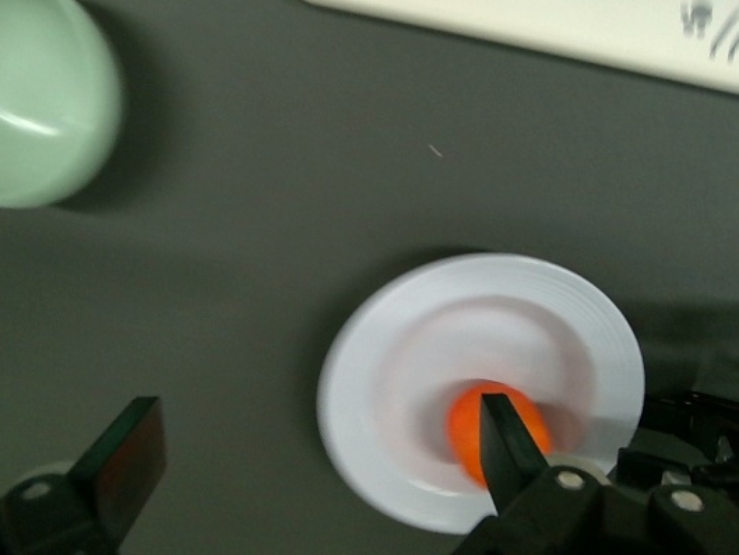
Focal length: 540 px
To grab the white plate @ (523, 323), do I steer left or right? Right
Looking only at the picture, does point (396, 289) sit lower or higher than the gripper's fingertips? Higher
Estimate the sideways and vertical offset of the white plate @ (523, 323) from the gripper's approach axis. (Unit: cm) 12.5 centimeters right, then 2.5 centimeters down
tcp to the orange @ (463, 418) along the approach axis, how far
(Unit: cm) About 20.7 centimeters
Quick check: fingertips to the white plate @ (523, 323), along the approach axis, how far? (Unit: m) About 0.211 meters
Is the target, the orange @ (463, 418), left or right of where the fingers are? Right
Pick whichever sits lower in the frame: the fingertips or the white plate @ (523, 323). The fingertips
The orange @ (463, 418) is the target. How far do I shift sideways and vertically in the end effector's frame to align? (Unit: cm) 8.4 centimeters right, then 9.1 centimeters down
